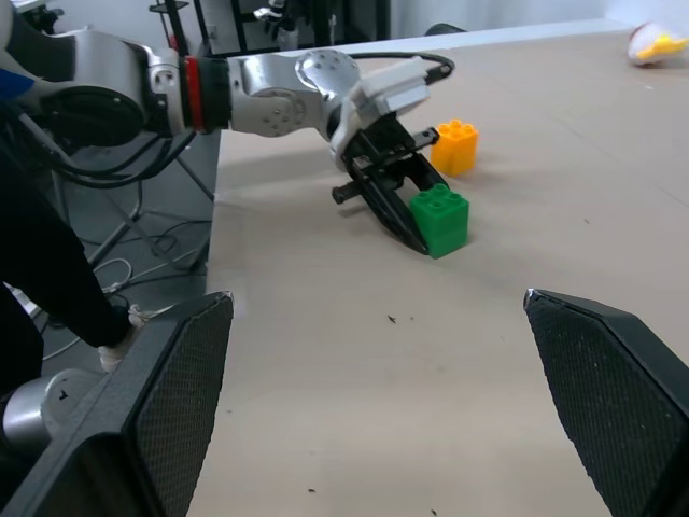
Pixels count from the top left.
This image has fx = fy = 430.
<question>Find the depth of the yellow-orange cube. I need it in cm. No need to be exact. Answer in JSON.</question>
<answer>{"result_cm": 38}</answer>
